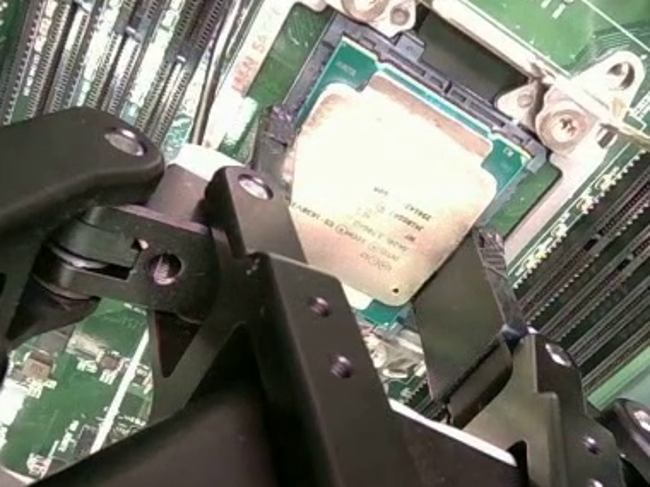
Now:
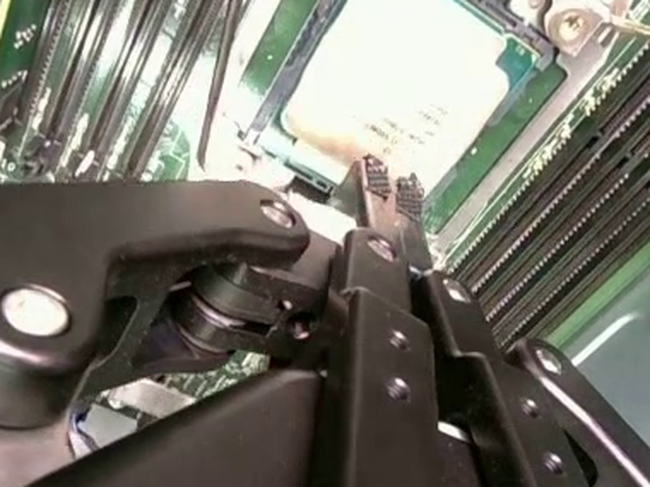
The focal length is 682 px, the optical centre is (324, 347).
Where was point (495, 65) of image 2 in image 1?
[480, 167]
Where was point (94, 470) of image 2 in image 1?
on the gripper
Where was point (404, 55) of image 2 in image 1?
[380, 159]
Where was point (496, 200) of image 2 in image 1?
hidden
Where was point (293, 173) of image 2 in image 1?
hidden
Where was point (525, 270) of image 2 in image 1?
hidden
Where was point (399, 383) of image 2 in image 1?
moved
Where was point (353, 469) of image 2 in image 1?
on the gripper
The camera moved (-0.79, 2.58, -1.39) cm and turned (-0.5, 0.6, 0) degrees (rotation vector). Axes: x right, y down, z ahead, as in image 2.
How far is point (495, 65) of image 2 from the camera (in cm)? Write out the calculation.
Match in image 1: (480, 167)
Lens distortion: small
Without the rotation = (480, 167) rotated by (0.5, -0.6, 0) degrees = (473, 161)
Parallax in y = 161 - 65 = 96 px
Pixels from centre = 161 - 347 = -186 px
Depth = (focal length · move down - pixels from centre · move ahead) / parallax = (682 · 2.58 - (-186) · (-1.39)) / 96 = (1759.56 - 258.54) / 96 = 1501.02 / 96 = 15.6 cm
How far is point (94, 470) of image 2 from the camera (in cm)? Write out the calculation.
Match in image 1: it moves with the camera, so can't triangulate
Depth ≈ 6.6 cm
